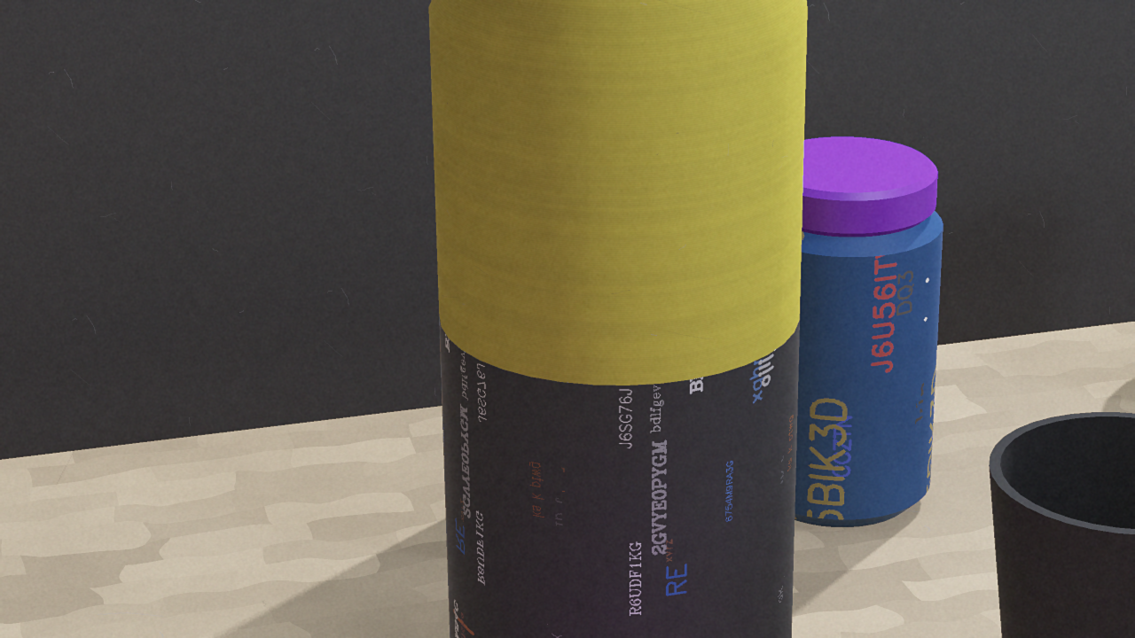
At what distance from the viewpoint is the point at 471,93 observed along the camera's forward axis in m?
0.576

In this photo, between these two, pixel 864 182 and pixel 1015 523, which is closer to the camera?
pixel 1015 523

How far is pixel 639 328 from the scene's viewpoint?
0.582 meters

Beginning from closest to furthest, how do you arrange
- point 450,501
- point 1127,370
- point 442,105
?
point 442,105, point 450,501, point 1127,370

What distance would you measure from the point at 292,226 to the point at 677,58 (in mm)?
481

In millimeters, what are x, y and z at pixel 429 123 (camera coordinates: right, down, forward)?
(-55, -78, 1019)

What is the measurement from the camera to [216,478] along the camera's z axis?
0.893 m

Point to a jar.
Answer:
[866, 330]

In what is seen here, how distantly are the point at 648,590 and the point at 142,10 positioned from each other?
444 millimetres

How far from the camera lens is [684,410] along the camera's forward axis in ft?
1.944

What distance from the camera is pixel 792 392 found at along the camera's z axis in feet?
2.034

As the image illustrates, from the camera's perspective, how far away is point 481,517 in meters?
0.618

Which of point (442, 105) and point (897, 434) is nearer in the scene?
point (442, 105)

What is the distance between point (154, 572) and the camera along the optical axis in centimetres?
83.0

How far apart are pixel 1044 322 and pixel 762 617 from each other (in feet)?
1.740

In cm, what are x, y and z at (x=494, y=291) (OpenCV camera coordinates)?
(-1.7, -0.6, 59.0)

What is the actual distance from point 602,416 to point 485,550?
0.174ft

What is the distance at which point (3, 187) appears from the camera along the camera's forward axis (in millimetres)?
984
